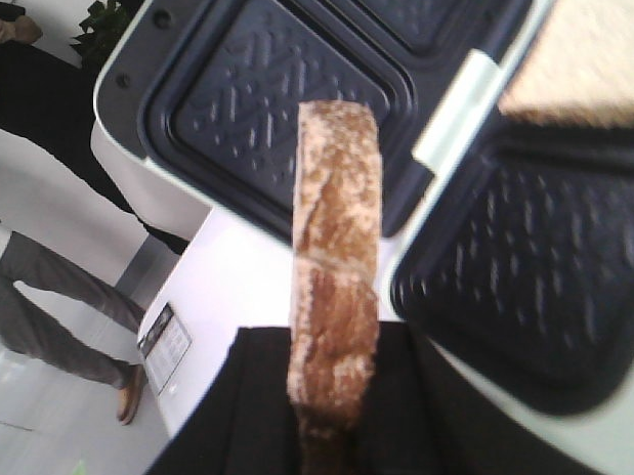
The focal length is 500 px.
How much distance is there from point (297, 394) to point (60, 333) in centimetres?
219.8

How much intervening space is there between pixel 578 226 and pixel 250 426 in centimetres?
20.3

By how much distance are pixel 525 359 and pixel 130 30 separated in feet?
0.80

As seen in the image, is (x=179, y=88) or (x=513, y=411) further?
(x=179, y=88)

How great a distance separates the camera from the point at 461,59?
1.028 ft

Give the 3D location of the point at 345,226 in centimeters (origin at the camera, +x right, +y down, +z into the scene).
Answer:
(0.6, -0.2, 10.2)

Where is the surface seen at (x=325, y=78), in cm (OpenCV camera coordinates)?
(0.5, -9.2, 28.9)

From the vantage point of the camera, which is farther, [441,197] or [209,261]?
[209,261]

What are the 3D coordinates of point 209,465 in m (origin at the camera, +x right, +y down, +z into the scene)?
(-0.017, 0.035, 0.079)

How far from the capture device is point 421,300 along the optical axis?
280 mm

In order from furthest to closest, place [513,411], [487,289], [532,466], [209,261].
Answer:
[209,261] → [487,289] → [513,411] → [532,466]

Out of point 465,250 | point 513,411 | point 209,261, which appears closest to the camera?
point 513,411

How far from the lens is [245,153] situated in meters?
0.28

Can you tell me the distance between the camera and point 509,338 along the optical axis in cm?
23.1

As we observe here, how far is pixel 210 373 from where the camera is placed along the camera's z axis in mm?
511

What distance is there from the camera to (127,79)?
25.3 centimetres

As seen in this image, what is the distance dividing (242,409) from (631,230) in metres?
0.20

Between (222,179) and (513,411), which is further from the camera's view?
(222,179)

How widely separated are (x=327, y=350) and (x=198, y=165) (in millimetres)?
191

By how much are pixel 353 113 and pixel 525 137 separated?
0.650 feet

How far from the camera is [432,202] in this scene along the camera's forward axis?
308 millimetres

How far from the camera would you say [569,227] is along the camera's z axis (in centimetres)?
24.0

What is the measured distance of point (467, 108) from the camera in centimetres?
31.2
